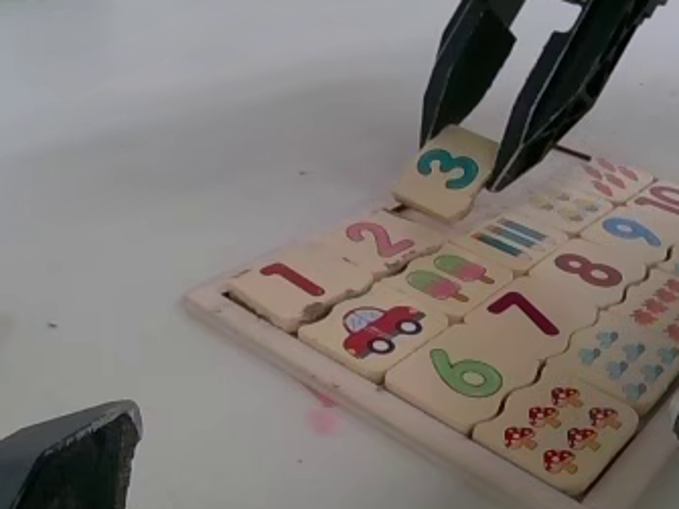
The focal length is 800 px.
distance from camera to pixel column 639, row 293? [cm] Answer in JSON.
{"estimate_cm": 24.0}
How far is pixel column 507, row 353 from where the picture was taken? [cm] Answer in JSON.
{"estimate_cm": 20.8}
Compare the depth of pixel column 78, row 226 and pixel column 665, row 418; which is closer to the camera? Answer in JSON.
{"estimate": "pixel column 665, row 418"}
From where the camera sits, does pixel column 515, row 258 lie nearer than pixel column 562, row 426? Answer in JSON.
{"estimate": false}
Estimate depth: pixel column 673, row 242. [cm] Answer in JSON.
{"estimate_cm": 27.2}
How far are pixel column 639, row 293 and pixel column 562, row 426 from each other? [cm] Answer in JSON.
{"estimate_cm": 7.3}
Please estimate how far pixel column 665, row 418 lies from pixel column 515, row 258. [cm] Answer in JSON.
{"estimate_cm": 7.6}
